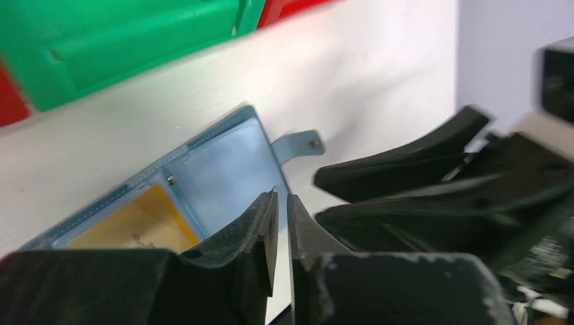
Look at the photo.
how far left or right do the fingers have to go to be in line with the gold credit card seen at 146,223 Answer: Left 81 millimeters
